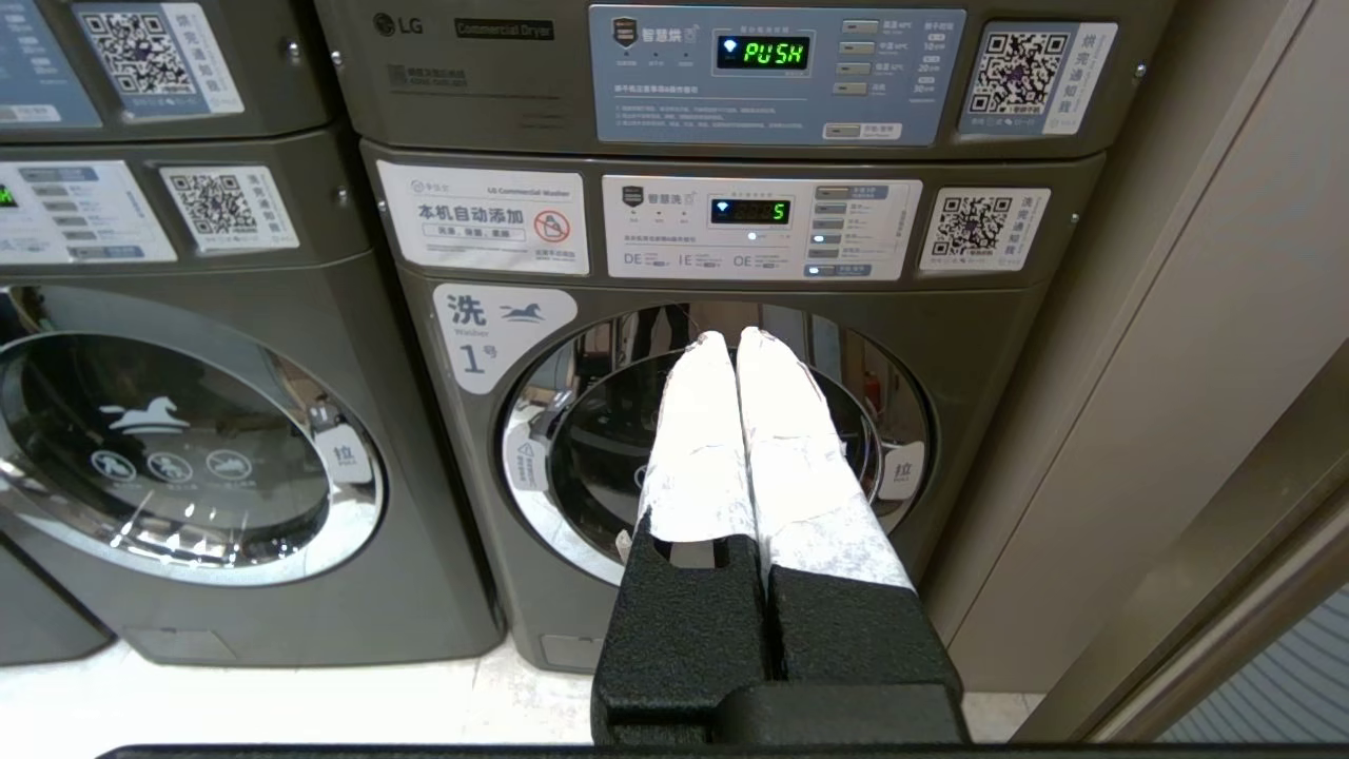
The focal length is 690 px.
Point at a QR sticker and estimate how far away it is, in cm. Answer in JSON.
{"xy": [985, 217], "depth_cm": 62.5}
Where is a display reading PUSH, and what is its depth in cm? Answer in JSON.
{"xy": [742, 51], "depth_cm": 52.1}
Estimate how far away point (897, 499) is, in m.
0.897
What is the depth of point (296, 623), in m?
1.127
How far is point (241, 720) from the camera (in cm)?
118.2
